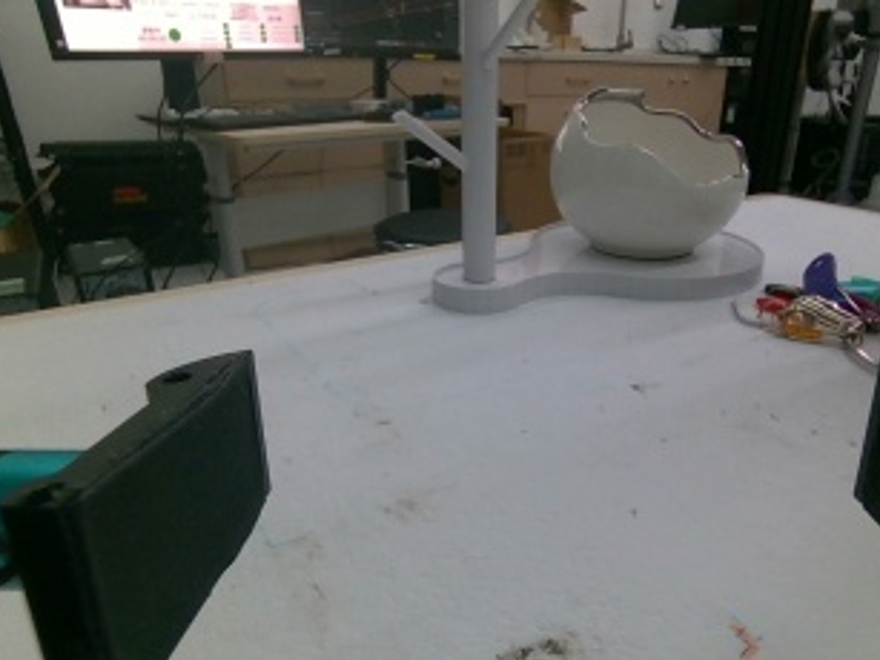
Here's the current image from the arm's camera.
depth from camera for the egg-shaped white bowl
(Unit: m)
0.381 m
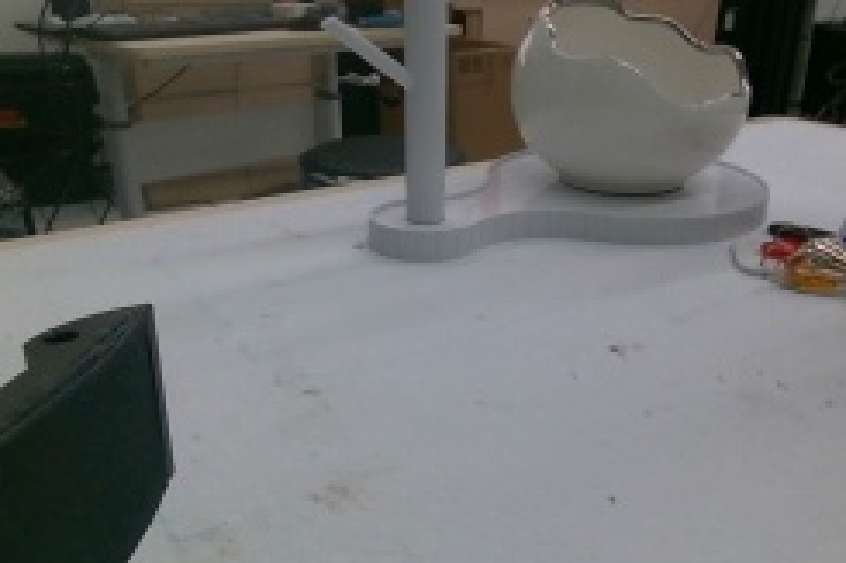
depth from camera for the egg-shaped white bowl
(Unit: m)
0.380 m
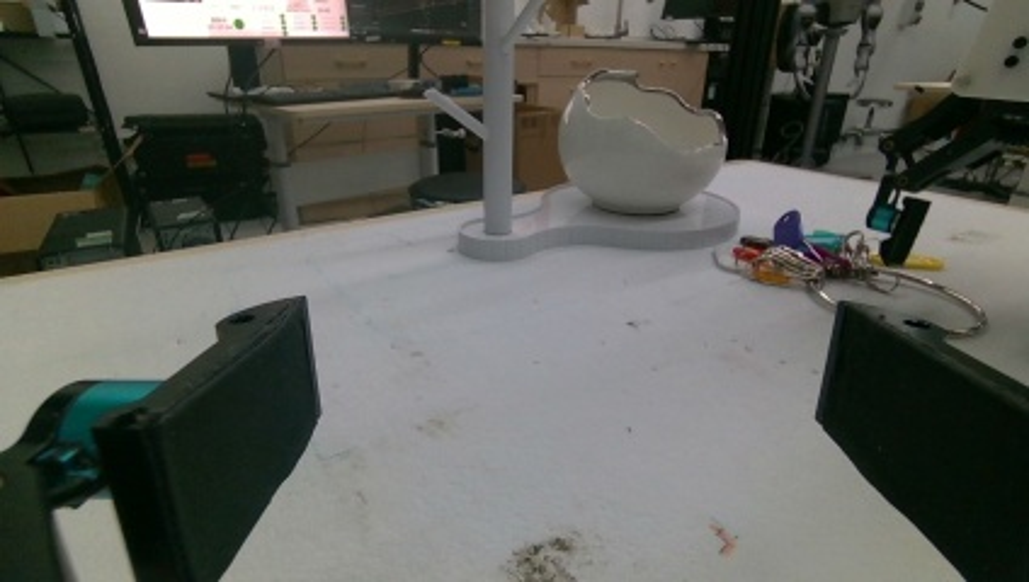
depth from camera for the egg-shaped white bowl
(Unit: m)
0.378 m
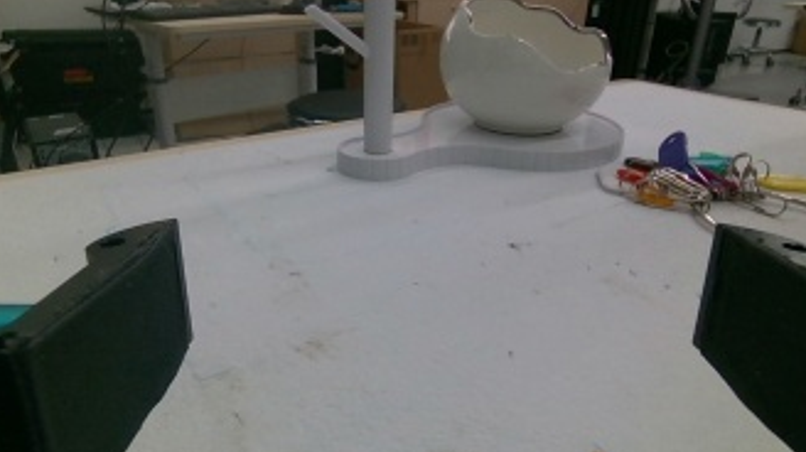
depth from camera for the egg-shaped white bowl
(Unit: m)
0.376 m
